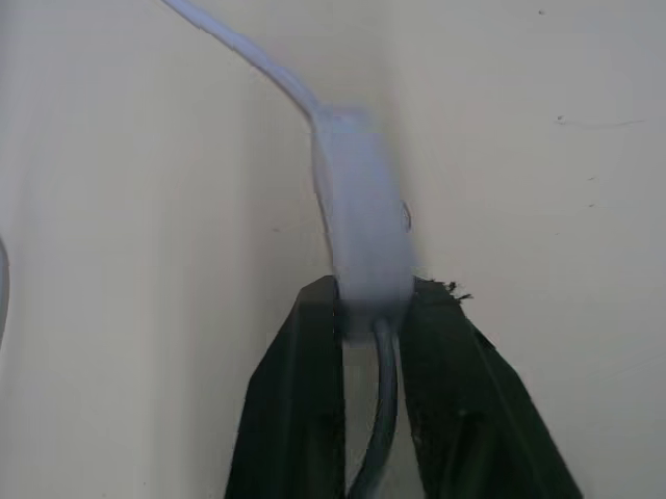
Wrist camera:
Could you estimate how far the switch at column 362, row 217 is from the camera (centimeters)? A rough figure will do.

9

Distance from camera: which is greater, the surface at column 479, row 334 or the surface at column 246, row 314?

surface at column 246, row 314

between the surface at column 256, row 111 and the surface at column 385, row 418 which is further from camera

surface at column 256, row 111

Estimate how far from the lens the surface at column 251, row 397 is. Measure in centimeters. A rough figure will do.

7

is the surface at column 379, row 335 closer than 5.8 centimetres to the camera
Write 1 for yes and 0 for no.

0

